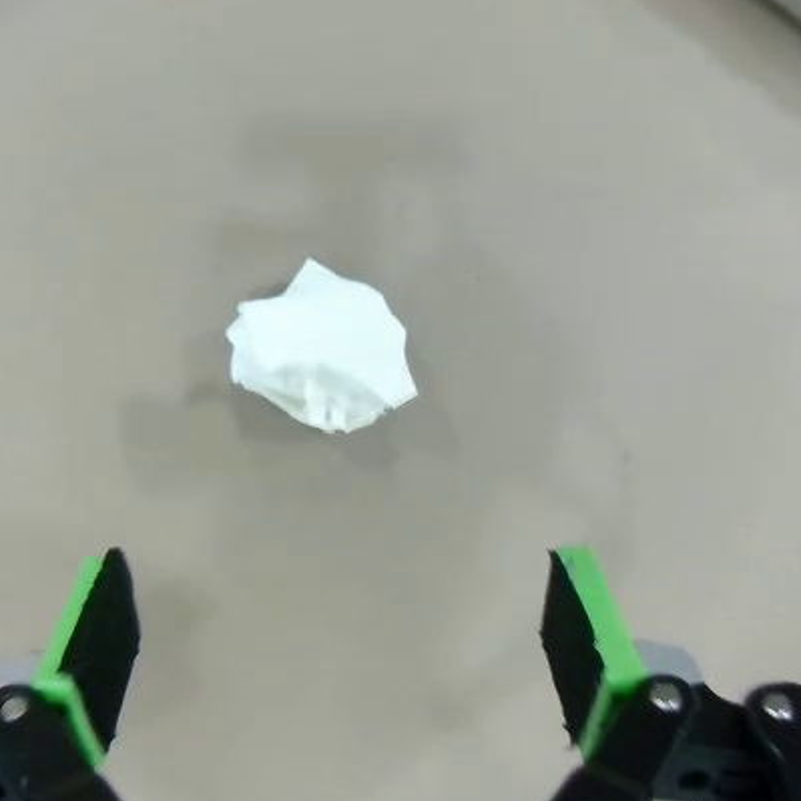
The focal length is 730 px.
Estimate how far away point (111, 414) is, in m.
0.260
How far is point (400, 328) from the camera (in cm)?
23.7
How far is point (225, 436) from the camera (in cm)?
26.3
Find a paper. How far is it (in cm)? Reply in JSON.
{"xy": [322, 346], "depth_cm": 22.8}
